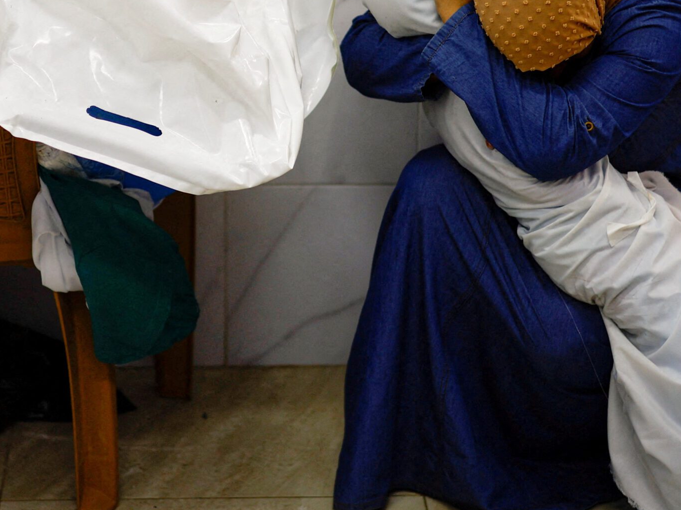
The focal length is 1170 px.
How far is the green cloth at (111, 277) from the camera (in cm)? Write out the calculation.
Opposite edges: (66, 174), (125, 363)
Actual size ≈ 28.0 cm
Size in pixels = √((125 − 66)² + (363 − 174)²) = 198 px
Distance = focal length × actual size / size in pixels = 1170 × 28.0 / 198 = 165.5 cm
